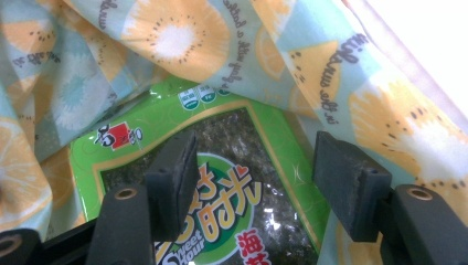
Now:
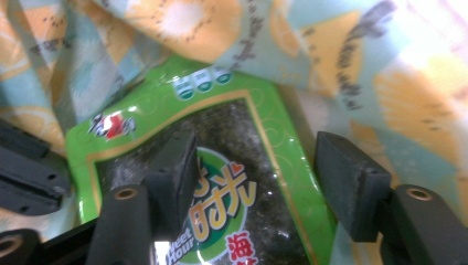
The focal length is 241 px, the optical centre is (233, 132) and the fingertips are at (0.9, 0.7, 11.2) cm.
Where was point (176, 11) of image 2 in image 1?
[169, 34]
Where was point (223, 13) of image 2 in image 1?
[213, 37]
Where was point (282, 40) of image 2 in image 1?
[266, 64]
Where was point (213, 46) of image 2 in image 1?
[204, 68]
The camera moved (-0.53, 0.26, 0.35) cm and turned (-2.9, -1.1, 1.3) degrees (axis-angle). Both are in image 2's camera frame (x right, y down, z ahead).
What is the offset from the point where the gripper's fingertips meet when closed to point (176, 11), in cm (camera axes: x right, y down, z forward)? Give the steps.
Match in image 1: (169, 34)
Lens distortion: small
Corrected for the turn = (169, 34) rotated by (2.9, 1.1, -1.3) degrees = (170, 21)
Shift in y = 21 − 11 = 10 px
Pixels from centre = 21 − 132 = -111 px
Depth = (focal length × move down − pixels from centre × move ahead) ÷ shift = (241 × 0.26 − (-111) × 0.35) ÷ 10 = (62.66 − (-38.85)) ÷ 10 = 101.51 ÷ 10 = 10.2 cm
Right of the camera = (x − centre x) × depth ÷ focal length = (176 − 233) × 10.2 ÷ 241 = -2.4 cm
Down from the camera = (y − centre y) × depth ÷ focal length = (11 − 132) × 10.2 ÷ 241 = -5.1 cm
From the fingertips = (right, down, depth) − fingertips = (-2.4, -5.1, 10.2) − (0.9, 0.7, 11.2) = (-3.3, -5.8, -1.0) cm
Between the fingers? no
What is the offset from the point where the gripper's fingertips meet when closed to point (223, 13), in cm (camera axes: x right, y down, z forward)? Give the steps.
Match in image 1: (213, 37)
Lens distortion: small
Corrected for the turn = (213, 37) rotated by (2.9, 1.1, -1.3) degrees = (215, 23)
Shift in y = 23 − 13 = 10 px
Pixels from centre = 23 − 132 = -109 px
Depth = (focal length × move down − pixels from centre × move ahead) ÷ shift = (241 × 0.26 − (-109) × 0.35) ÷ 10 = (62.66 − (-38.15)) ÷ 10 = 100.81 ÷ 10 = 10.1 cm
Right of the camera = (x − centre x) × depth ÷ focal length = (223 − 233) × 10.1 ÷ 241 = -0.4 cm
Down from the camera = (y − centre y) × depth ÷ focal length = (13 − 132) × 10.1 ÷ 241 = -5.0 cm
From the fingertips = (right, down, depth) − fingertips = (-0.4, -5.0, 10.1) − (0.9, 0.7, 11.2) = (-1.3, -5.7, -1.1) cm
Between the fingers? no
